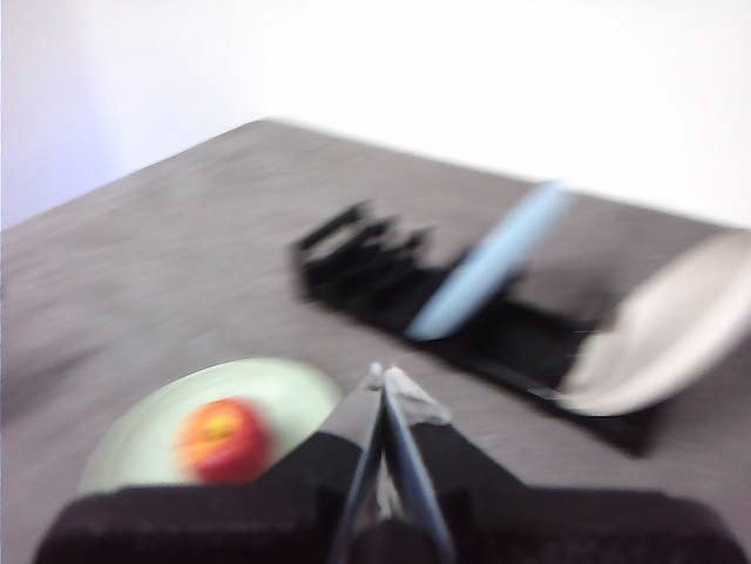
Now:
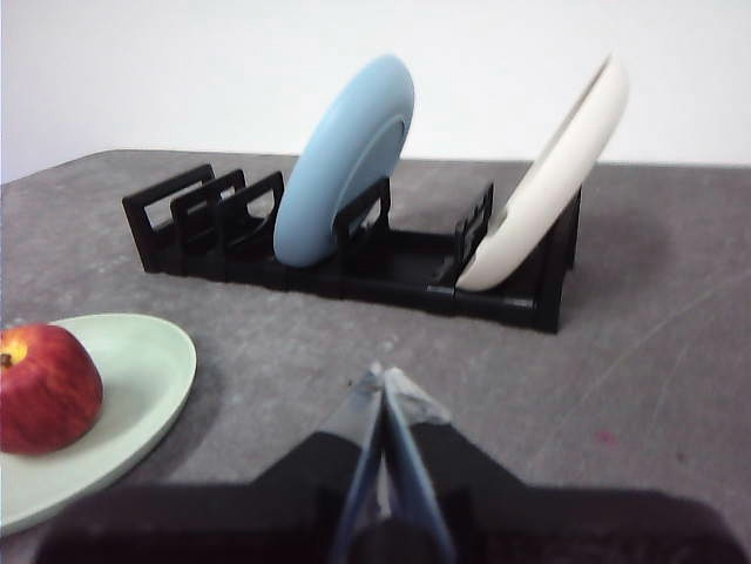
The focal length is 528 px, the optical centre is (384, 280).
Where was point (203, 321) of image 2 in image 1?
[348, 369]
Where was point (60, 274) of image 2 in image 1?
[235, 285]
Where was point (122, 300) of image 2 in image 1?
[285, 328]
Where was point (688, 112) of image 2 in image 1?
out of view
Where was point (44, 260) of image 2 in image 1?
[221, 264]
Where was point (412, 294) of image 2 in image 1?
[525, 389]
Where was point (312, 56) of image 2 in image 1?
[466, 77]
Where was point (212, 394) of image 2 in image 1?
hidden
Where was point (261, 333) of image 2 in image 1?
hidden
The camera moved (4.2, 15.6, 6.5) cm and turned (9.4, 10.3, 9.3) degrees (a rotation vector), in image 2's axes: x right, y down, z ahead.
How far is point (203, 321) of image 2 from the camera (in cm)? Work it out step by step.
Match in image 1: (348, 369)
Lens distortion: small
Without the rotation = (348, 369) rotated by (-9.4, -10.3, -9.3) degrees = (270, 478)
Parallax in y = 478 − 321 = 157 px
Pixels from centre = 478 − 280 = 198 px
Depth = (focal length × move down − pixels from centre × move ahead) / parallax = (528 × 15.6 − 198 × 6.5) / 157 = (8236.8 − 1287) / 157 = 6949.8 / 157 = 44.3 cm
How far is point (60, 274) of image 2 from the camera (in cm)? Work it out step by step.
Match in image 1: (235, 285)
Lens distortion: small
Without the rotation = (235, 285) rotated by (-9.4, -10.3, -9.3) degrees = (132, 411)
Parallax in y = 411 − 274 = 137 px
Pixels from centre = 411 − 280 = 131 px
Depth = (focal length × move down − pixels from centre × move ahead) / parallax = (528 × 15.6 − 131 × 6.5) / 137 = (8236.8 − 851.5) / 137 = 7385.3 / 137 = 53.9 cm
